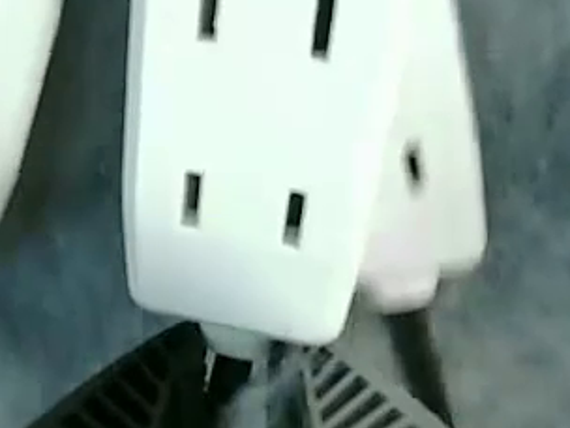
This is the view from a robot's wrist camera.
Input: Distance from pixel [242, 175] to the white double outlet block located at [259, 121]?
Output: Looks like 0.3 inches.
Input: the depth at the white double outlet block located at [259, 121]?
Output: I'd estimate 4.2 inches.
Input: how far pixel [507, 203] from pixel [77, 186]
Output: approx 3.2 inches
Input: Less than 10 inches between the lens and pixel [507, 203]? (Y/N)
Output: Y
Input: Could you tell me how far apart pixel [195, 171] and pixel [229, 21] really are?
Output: roughly 0.8 inches
